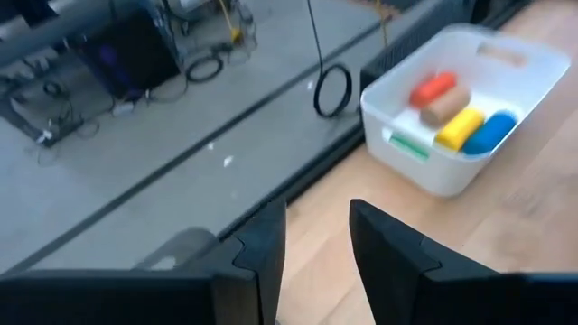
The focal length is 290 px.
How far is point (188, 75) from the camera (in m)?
2.167
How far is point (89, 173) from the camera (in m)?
1.687
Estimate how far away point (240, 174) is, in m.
1.480
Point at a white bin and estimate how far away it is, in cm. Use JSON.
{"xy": [461, 107], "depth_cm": 36.5}
